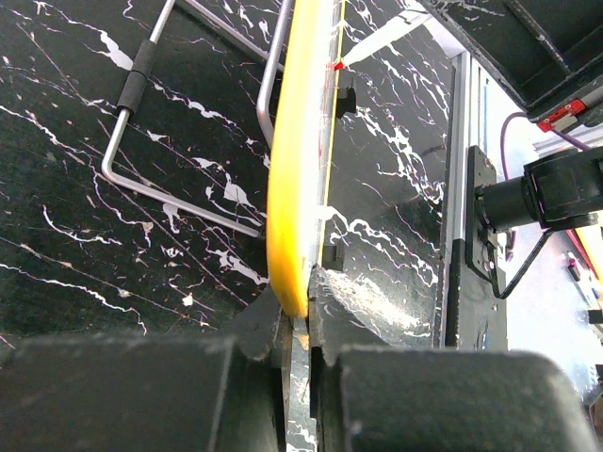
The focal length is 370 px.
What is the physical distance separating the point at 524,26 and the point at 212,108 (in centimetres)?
19.0

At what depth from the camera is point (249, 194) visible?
0.263 meters

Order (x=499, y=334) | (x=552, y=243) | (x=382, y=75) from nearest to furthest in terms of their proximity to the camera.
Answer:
(x=382, y=75), (x=499, y=334), (x=552, y=243)

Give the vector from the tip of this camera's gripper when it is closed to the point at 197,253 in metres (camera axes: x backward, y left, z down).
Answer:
(-0.078, 0.063, -0.004)

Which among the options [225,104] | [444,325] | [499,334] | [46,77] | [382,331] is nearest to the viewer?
[46,77]

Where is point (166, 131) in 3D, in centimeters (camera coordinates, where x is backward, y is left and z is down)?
(-23.2, 8.7, -6.2)

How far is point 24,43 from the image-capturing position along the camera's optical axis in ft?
0.627

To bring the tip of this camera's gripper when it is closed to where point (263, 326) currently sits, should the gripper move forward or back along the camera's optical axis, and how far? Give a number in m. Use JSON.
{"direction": "back", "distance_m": 0.057}

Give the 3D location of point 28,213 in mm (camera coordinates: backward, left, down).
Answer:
(-176, 133, -8)

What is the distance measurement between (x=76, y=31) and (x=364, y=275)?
0.267 m

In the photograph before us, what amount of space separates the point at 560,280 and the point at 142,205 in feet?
2.449

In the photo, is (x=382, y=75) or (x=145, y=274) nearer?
(x=145, y=274)

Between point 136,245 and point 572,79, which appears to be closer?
point 572,79

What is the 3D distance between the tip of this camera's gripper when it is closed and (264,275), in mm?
110

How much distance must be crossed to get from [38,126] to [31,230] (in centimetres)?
5.5

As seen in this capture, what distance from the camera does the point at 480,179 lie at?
1.674ft

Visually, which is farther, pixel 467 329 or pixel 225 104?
pixel 467 329

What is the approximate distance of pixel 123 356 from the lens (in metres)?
0.033

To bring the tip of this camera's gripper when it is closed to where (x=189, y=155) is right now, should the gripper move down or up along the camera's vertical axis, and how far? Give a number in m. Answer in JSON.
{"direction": "up", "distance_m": 0.067}

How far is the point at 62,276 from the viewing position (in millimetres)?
179

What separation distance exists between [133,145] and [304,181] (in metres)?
0.178

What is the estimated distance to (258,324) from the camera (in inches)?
3.66

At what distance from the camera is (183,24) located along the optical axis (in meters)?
0.259

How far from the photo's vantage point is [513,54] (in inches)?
7.01

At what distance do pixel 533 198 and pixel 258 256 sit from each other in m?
0.357

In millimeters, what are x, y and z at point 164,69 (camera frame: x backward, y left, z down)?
(-241, 92, -106)

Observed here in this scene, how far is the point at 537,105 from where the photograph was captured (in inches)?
7.22
